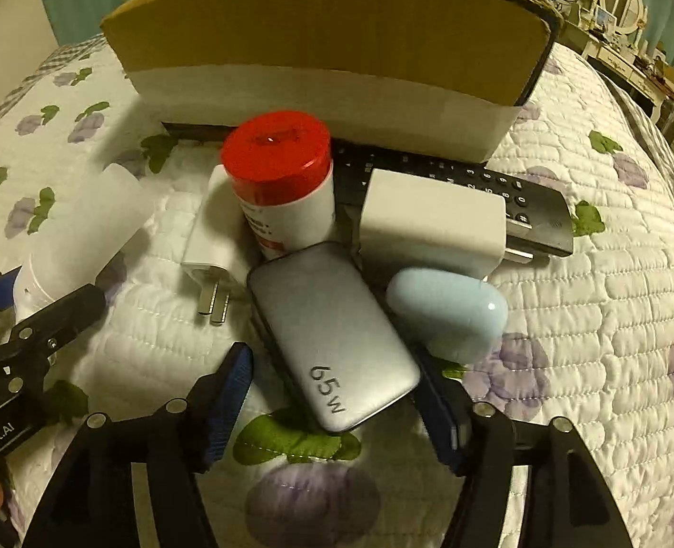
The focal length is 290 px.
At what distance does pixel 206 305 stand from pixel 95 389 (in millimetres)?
77

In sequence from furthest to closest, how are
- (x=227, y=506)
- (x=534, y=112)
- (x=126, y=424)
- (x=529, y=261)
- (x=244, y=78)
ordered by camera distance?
(x=534, y=112), (x=529, y=261), (x=244, y=78), (x=227, y=506), (x=126, y=424)

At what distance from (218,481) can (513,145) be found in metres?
0.249

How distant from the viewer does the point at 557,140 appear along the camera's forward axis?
0.153 m

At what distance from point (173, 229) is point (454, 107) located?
0.149m

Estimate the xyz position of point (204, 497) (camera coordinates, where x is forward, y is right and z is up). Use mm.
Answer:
(85, -53, -91)

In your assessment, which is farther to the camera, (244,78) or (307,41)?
(244,78)

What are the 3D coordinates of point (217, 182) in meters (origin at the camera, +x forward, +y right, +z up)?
(0.114, -0.051, 0.039)

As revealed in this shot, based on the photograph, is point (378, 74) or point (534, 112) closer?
point (378, 74)

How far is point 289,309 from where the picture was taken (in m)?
0.097

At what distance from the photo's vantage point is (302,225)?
96 mm

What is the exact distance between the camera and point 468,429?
6.9 cm

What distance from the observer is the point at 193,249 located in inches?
4.07

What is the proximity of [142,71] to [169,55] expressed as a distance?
0.091 ft

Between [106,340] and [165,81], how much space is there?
0.455 feet

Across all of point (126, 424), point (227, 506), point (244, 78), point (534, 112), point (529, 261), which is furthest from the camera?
point (534, 112)

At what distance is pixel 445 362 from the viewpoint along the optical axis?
0.374ft

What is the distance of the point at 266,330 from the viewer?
96mm

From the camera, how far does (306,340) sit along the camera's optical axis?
0.092 m

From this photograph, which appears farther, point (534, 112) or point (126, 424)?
point (534, 112)

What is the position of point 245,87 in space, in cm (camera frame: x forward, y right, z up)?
(11.1, -4.2, 8.6)

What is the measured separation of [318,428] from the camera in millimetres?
83

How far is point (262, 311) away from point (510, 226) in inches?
4.40
